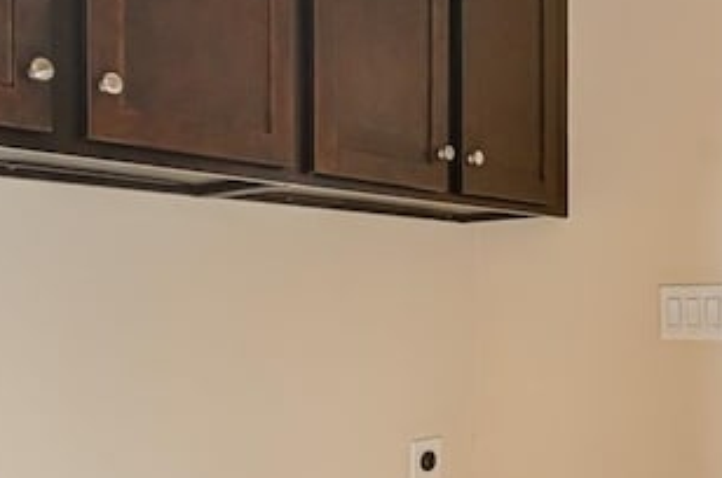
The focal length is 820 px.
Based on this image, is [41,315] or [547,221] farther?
[547,221]

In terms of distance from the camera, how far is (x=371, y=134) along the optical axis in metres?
1.53

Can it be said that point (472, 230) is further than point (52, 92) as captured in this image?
Yes

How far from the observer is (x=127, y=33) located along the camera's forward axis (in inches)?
47.7

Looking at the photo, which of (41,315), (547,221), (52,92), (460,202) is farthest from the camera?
(547,221)

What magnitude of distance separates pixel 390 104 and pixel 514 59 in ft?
1.46

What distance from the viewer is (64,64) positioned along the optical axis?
1.17 metres

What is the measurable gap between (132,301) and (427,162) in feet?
2.00

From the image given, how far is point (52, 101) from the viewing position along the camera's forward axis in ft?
3.78

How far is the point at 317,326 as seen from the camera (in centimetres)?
180

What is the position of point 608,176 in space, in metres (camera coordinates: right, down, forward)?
(0.59, -0.15, 1.94)

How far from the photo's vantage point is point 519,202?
1.86 metres

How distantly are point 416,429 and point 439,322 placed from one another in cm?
28

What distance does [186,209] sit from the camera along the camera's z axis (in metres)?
1.59

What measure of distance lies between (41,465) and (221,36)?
2.46 ft

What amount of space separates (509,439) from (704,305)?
2.12ft

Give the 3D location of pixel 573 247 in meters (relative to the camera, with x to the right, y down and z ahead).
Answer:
(0.53, 0.02, 2.00)

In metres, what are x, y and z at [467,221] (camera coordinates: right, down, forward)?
(0.28, -0.04, 2.16)

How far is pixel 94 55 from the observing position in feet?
3.86

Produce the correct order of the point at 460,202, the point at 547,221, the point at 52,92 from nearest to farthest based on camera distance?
the point at 52,92
the point at 460,202
the point at 547,221

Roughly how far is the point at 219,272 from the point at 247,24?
50 centimetres

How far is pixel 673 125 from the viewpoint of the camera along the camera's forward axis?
6.00 feet
